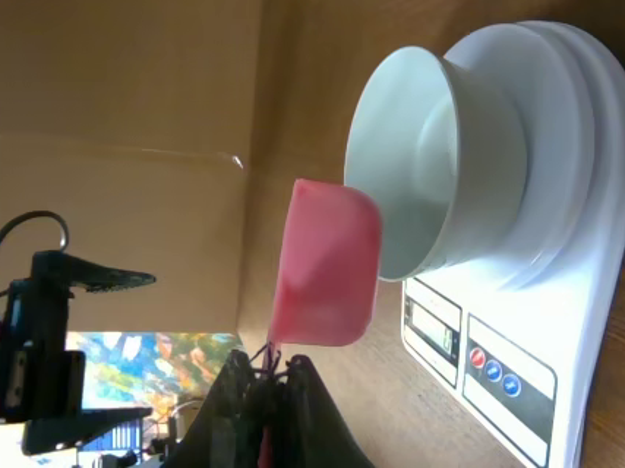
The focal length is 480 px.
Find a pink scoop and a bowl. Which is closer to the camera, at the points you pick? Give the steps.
Pink scoop: pixel (330, 258), depth ≈ 10.4 cm
Bowl: pixel (436, 144), depth ≈ 28.2 cm
Depths: 10.4 < 28.2
Closer: pink scoop
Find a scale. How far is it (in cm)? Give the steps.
Position in the image: (505, 313)
Edge pixels: (487, 427), (560, 24)
Apparent size = √((560 − 487)² + (427 − 24)²) = 410 px
Actual size ≈ 21.6 cm
Distance = focal length × actual size ÷ apparent size = 480 × 21.6 ÷ 410 = 25.3 cm
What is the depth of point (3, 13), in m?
0.908
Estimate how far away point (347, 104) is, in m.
0.532
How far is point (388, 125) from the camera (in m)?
0.294
